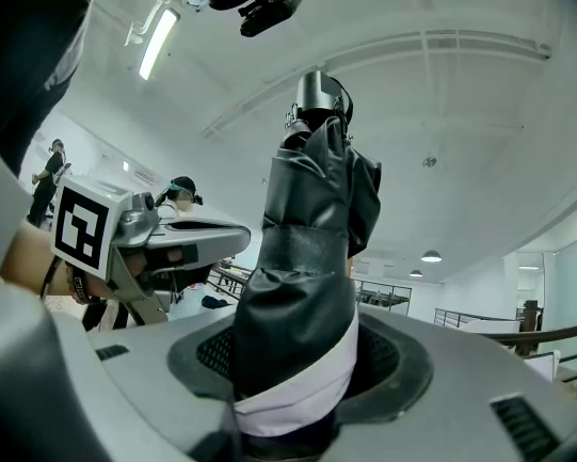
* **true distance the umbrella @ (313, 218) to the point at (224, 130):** 356 centimetres.
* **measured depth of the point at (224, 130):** 276 centimetres.
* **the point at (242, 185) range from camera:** 414 centimetres.
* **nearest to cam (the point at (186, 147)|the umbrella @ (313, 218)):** The umbrella @ (313, 218).
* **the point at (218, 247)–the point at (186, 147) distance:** 419 centimetres.
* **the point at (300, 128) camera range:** 9 centimetres.
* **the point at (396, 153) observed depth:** 230 centimetres.
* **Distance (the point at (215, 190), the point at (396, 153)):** 429 centimetres.
